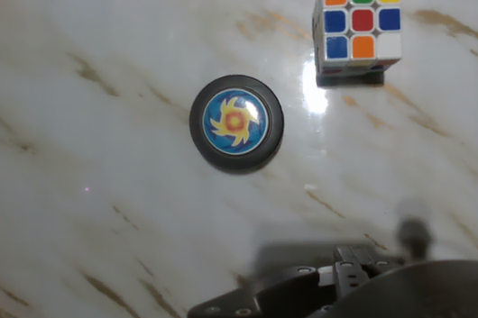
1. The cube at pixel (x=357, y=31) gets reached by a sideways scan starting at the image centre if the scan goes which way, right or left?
Right.
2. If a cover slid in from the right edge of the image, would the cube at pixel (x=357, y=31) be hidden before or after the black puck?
Before.
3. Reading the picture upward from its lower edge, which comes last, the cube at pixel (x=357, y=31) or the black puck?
The cube.
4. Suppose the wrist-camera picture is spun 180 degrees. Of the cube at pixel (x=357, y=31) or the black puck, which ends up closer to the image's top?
The black puck.
